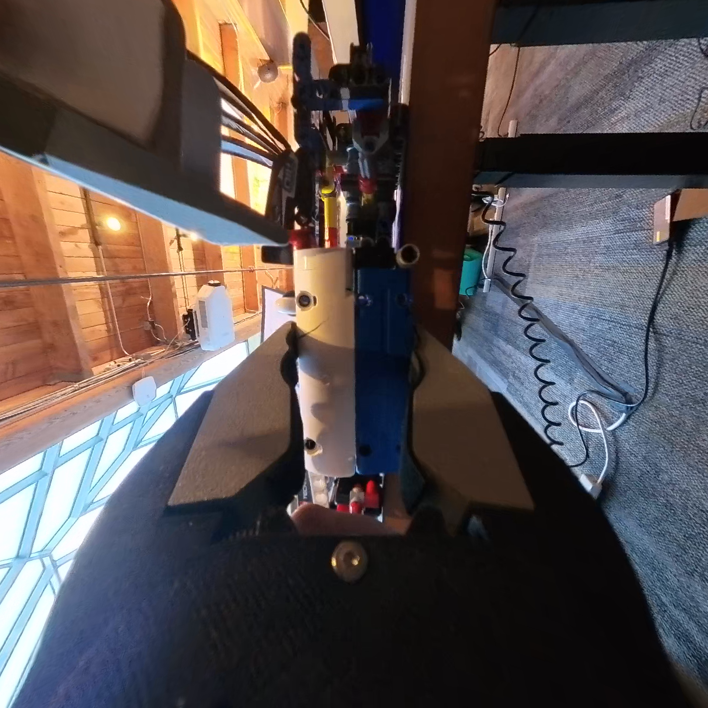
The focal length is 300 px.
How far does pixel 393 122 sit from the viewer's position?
12.7 centimetres

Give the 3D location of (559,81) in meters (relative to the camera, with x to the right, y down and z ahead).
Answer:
(0.810, -1.076, 1.172)

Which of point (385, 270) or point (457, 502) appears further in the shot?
point (385, 270)

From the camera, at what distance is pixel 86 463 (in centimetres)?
480.3

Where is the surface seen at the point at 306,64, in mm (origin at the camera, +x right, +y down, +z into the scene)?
(-19, -115, 118)

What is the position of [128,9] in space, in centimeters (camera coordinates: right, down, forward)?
(-6.0, -9.2, 7.9)

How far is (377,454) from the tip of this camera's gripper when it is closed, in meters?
0.06

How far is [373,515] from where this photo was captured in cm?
17.4

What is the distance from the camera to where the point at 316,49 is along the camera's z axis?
597 millimetres

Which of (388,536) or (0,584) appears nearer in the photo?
(388,536)

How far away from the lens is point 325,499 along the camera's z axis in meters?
0.16

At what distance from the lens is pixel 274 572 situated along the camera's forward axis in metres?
0.05

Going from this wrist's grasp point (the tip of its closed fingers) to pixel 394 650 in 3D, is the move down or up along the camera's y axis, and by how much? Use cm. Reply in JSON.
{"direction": "down", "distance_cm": 5.6}

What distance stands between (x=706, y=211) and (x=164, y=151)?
3.191 feet

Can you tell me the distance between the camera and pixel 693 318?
25.89 inches

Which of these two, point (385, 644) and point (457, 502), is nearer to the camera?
point (385, 644)

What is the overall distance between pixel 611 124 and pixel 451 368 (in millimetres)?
1310

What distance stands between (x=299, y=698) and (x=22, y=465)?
555.4 cm

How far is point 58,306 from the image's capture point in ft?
7.79

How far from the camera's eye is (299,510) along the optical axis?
0.11m

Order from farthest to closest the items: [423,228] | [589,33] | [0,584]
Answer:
[0,584] → [589,33] → [423,228]

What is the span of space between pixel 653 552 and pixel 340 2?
1.20 m

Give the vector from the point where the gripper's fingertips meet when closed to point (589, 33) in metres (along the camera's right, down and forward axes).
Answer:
(0.318, -0.419, 0.249)

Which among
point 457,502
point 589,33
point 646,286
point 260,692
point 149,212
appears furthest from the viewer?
point 646,286

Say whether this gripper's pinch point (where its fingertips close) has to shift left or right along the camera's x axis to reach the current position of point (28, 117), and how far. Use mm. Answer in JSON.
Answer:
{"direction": "left", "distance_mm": 80}

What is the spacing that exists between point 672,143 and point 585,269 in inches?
28.16

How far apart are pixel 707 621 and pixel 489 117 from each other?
234.9 centimetres
